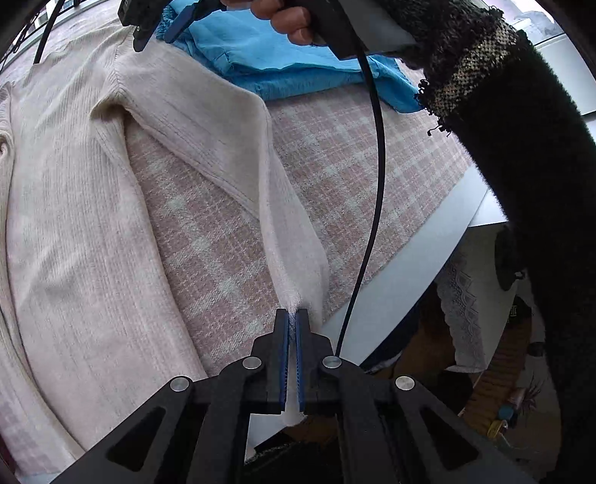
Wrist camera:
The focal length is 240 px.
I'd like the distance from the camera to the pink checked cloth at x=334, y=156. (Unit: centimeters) around 23.4 cm
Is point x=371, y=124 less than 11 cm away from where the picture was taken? nope
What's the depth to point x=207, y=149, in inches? around 6.6 in
